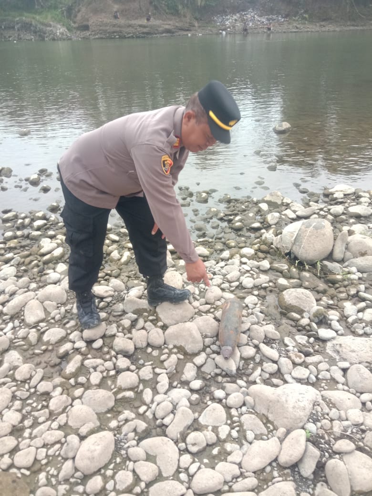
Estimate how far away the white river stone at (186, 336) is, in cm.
300.6
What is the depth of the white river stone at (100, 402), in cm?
257.4
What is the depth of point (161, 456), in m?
2.27
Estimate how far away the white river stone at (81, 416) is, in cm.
245.7
